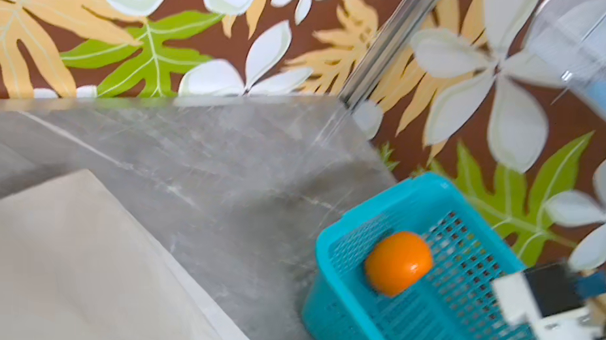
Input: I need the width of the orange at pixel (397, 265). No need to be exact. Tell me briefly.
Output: Around 75 mm, I'd say.
